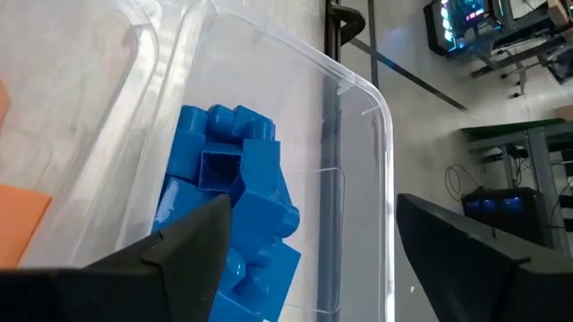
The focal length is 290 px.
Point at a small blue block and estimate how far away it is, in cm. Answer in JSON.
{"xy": [221, 155], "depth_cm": 23.5}
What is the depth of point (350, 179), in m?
0.27
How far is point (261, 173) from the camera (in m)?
0.23
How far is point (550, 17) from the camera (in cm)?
241.1
